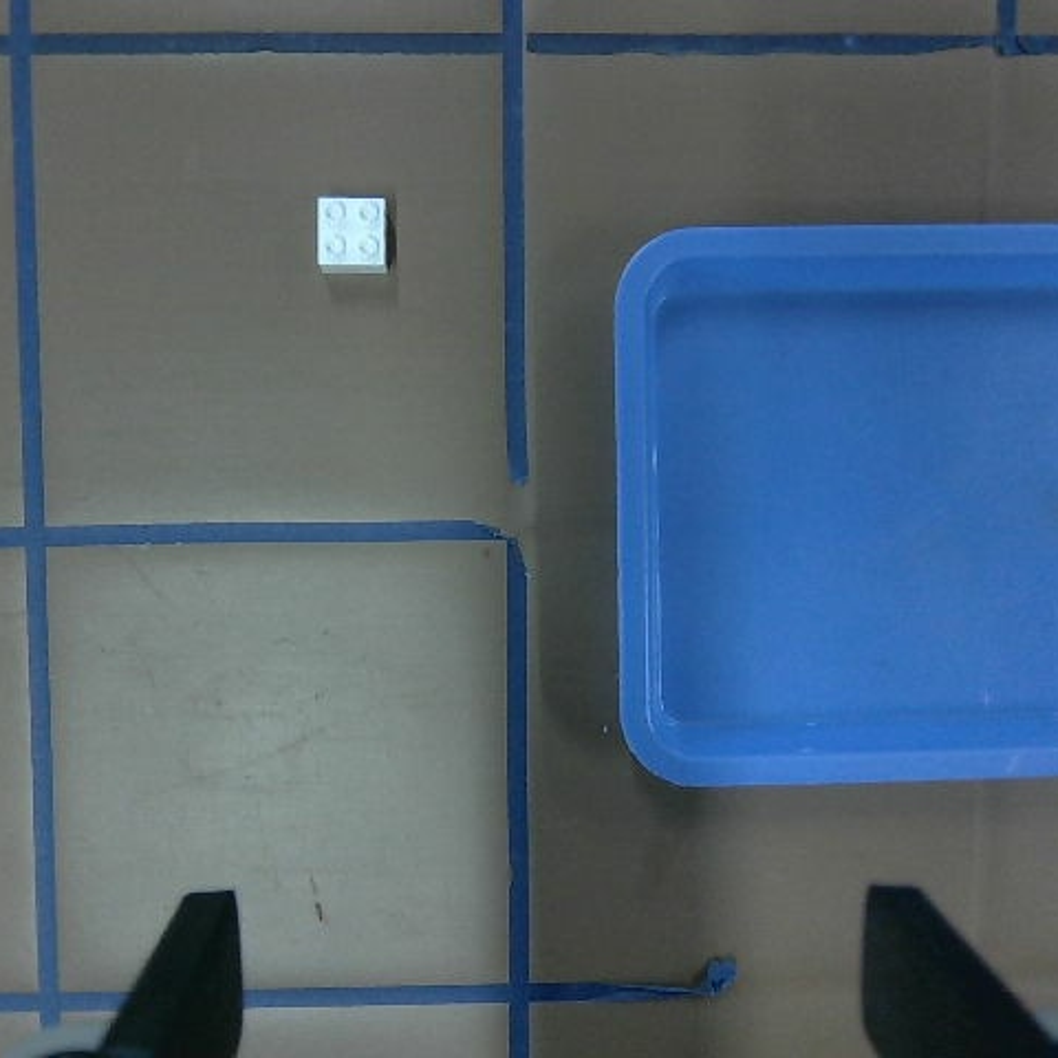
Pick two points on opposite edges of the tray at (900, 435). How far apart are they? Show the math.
Actual size ≈ 26.4 cm
Edge pixels: (895, 228), (902, 779)
Apparent size = √((902 − 895)² + (779 − 228)²) = 551 px
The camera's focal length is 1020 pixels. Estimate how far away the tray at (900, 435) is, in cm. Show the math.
Distance from the camera = focal length × actual size ÷ apparent size = 1020 × 26.4 ÷ 551 = 48.9 cm
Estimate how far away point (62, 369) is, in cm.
51.1
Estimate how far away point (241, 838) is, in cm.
52.4
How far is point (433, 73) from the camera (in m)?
0.51
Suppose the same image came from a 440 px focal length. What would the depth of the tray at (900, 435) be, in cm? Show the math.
Distance from the camera = focal length × actual size ÷ apparent size = 440 × 26.4 ÷ 551 = 21.1 cm
